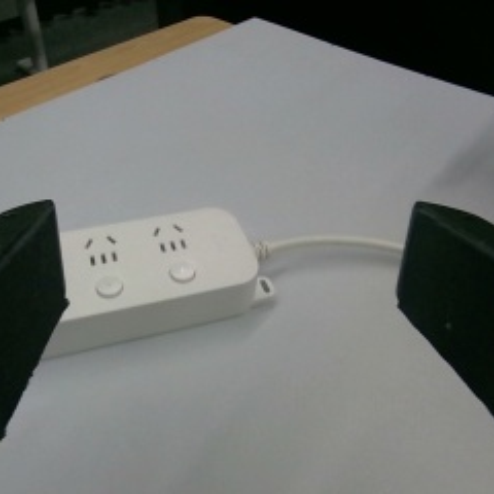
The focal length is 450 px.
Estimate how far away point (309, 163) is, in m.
0.392
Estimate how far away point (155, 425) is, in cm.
22.8
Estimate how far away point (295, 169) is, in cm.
38.5
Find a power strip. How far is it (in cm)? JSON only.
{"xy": [161, 270], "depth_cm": 26.1}
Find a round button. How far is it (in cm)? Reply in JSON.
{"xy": [110, 287], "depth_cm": 24.8}
